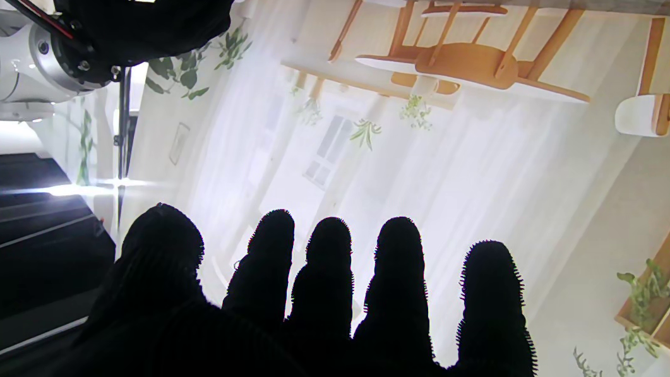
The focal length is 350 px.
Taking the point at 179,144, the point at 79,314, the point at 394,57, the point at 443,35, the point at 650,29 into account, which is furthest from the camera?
the point at 79,314

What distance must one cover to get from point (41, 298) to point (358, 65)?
10.057 feet

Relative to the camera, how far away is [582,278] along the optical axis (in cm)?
42.2

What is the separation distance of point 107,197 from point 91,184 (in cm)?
23.0

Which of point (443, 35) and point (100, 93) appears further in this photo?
point (100, 93)

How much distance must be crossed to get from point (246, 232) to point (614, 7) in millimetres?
801

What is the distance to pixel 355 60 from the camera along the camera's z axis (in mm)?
730

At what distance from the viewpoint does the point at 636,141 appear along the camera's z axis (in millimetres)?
411

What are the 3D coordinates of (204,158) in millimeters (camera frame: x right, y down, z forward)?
(-407, -92, 1050)

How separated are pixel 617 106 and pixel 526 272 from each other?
0.228 metres

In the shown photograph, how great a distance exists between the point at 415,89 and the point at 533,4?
0.654 feet

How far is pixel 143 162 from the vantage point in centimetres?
128.2

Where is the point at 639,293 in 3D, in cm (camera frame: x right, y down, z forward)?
(33.2, 11.5, 39.1)

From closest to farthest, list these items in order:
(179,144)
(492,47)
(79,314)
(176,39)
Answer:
(176,39), (492,47), (179,144), (79,314)

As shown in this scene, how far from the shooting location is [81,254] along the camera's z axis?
2807mm

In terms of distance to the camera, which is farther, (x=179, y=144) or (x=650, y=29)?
(x=179, y=144)

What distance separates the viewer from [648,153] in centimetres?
40.2

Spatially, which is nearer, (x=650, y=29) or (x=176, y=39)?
(x=176, y=39)

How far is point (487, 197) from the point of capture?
500mm

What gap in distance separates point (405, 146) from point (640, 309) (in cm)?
36.0

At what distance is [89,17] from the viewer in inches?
10.94

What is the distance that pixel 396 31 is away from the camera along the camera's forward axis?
0.665 m

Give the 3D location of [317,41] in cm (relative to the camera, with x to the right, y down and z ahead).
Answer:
(-4.1, -34.5, 80.9)
